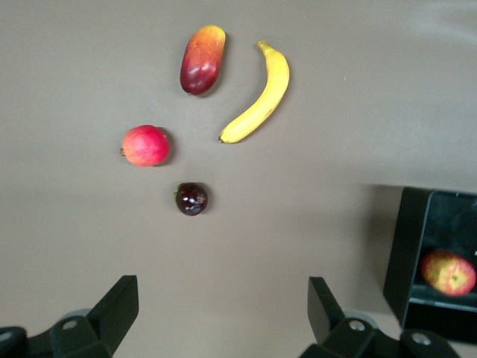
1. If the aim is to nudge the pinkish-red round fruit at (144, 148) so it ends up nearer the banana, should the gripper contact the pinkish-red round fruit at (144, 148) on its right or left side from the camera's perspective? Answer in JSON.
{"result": "left"}
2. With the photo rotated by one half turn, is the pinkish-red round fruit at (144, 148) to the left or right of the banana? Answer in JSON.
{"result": "right"}
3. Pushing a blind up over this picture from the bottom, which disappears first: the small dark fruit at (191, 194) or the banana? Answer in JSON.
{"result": "the small dark fruit"}
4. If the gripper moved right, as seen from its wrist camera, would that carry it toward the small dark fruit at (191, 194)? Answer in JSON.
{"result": "no"}
